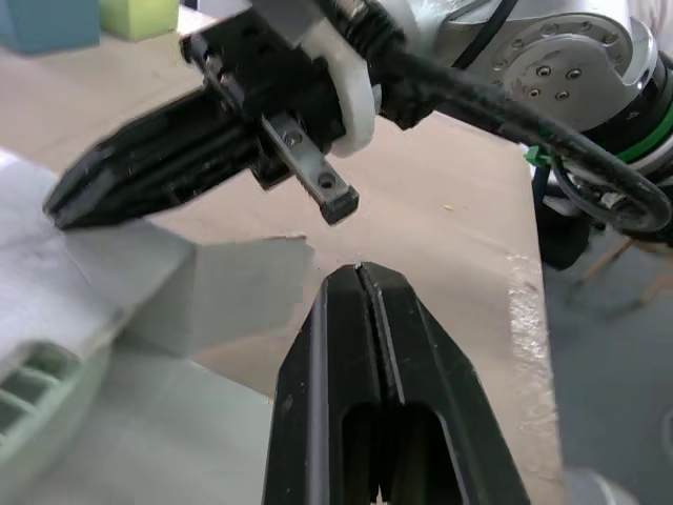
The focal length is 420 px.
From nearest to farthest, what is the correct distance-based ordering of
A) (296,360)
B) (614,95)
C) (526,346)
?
(296,360)
(614,95)
(526,346)

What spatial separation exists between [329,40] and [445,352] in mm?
109

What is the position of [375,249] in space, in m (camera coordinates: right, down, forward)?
(0.028, 0.001, 0.322)

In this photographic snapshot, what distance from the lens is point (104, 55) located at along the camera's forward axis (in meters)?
0.429

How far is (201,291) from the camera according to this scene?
0.175 metres

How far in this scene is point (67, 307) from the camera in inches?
4.88

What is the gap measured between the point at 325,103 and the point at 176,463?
15.9 cm

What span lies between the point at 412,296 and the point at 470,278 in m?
0.272

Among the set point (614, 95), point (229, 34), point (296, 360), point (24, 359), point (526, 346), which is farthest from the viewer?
point (526, 346)

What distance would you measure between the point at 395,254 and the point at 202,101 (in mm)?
209

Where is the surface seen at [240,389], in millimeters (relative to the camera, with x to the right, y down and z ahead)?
(-50, 71, 206)

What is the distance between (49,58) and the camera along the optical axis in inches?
15.52

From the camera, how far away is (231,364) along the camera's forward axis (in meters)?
0.215

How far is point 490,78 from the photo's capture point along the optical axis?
0.183m

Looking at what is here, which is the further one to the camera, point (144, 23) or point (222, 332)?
point (144, 23)

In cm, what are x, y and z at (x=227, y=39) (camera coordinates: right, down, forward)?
(-3.8, -7.1, 13.9)

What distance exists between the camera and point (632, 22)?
0.575 feet

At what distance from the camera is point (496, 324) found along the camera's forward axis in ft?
0.978

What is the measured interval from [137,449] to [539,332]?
0.268 meters

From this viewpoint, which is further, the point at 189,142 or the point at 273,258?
the point at 273,258

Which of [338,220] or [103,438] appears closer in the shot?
[338,220]

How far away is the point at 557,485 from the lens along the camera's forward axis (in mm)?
217

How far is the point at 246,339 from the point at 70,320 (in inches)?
4.48
